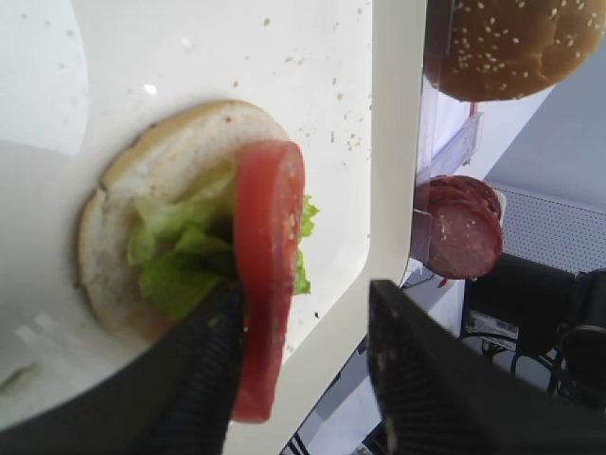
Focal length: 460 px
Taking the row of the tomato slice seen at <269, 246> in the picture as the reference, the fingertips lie below it.
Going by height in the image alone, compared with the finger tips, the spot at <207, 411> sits lower.
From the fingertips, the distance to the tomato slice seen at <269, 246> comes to 0.02 metres.
